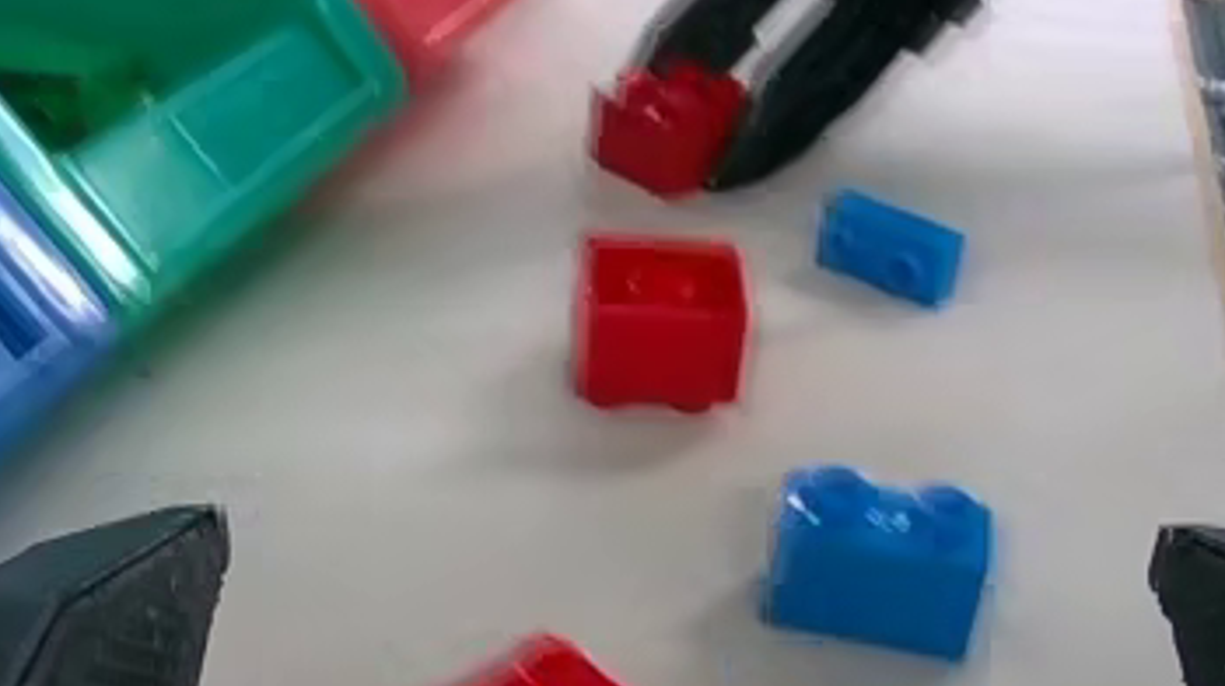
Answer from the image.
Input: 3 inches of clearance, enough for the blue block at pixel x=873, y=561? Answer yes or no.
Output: Yes
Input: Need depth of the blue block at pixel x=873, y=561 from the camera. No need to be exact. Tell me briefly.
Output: 8 inches or so.
